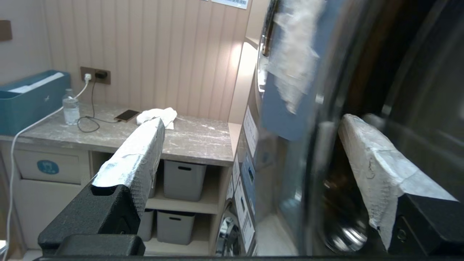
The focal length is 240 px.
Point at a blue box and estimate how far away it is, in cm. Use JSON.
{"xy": [29, 99], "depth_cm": 113.6}
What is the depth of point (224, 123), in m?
1.687
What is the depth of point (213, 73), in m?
1.548
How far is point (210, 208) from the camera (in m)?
1.508
